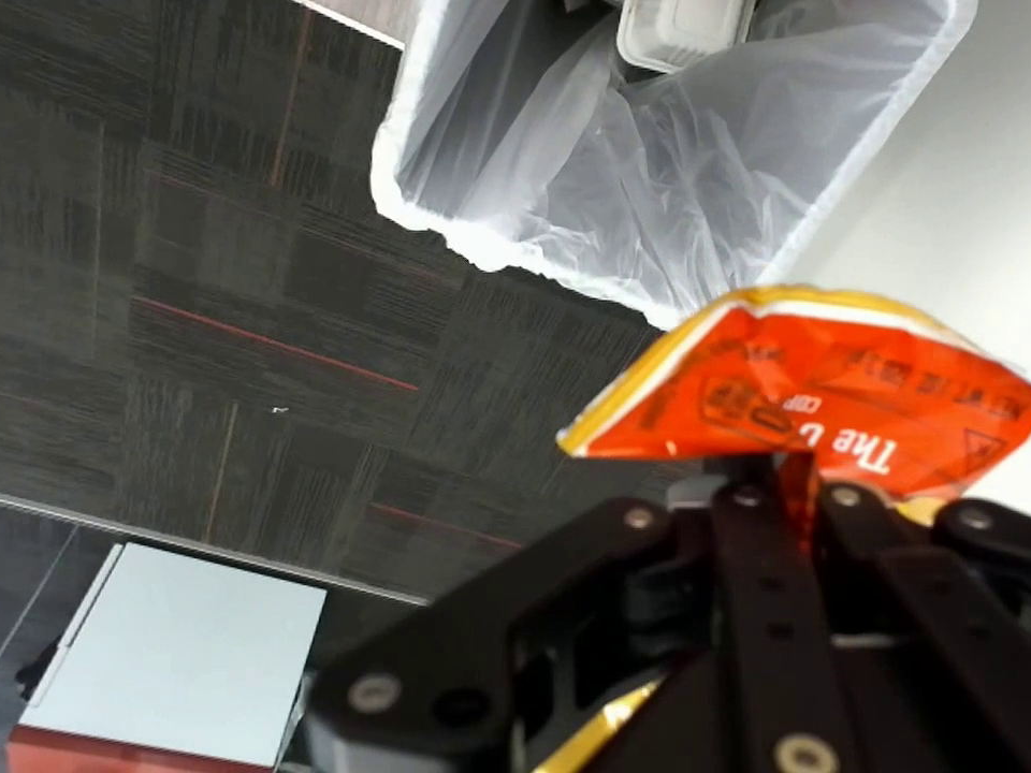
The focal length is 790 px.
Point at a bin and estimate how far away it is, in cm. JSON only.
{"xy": [652, 186], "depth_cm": 78.7}
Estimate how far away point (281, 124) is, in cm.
138.8
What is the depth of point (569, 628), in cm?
10.6
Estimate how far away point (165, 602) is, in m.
2.13
